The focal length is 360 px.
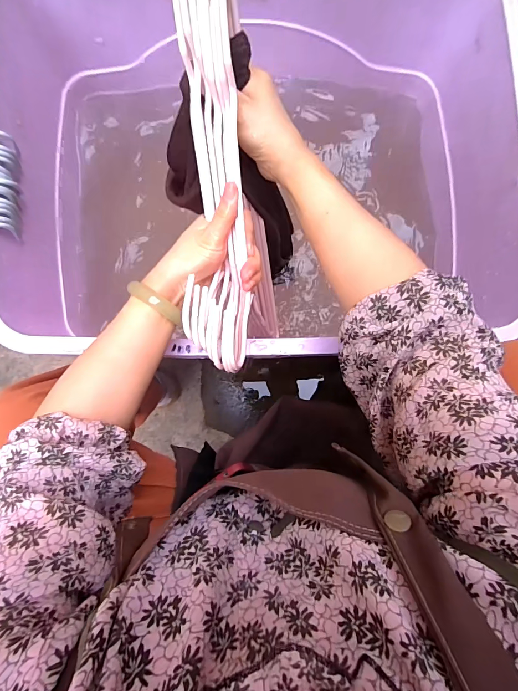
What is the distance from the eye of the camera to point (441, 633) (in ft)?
0.491

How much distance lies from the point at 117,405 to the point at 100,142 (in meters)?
0.569

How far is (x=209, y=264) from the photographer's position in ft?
1.190

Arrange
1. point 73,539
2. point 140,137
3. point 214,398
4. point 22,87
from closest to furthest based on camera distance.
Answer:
point 73,539
point 22,87
point 140,137
point 214,398

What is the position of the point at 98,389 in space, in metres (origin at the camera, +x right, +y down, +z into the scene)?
(-0.145, 0.043, 0.323)

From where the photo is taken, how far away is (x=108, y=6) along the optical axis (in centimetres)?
63.5

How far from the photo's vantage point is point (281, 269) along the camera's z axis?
0.656 m

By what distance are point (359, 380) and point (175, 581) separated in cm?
22.9

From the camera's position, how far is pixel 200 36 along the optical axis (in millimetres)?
303

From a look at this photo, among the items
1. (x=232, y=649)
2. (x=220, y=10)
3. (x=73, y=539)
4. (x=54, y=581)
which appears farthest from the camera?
(x=220, y=10)

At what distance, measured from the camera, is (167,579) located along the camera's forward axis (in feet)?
0.671

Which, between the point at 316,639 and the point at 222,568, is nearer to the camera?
the point at 316,639

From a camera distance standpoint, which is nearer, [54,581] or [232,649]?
[232,649]

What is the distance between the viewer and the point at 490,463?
204mm

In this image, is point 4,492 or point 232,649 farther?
point 4,492

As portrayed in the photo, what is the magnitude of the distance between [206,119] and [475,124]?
47.6 cm

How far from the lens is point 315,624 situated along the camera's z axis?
185 millimetres

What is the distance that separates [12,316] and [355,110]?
26.97 inches

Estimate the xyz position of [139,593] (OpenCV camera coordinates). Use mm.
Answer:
(-69, 143, 194)

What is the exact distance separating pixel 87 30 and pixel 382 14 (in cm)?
47.1

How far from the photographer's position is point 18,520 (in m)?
0.242

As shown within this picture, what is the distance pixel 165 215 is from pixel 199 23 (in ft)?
1.314

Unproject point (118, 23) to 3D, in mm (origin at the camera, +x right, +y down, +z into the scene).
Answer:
(-238, -536, 663)
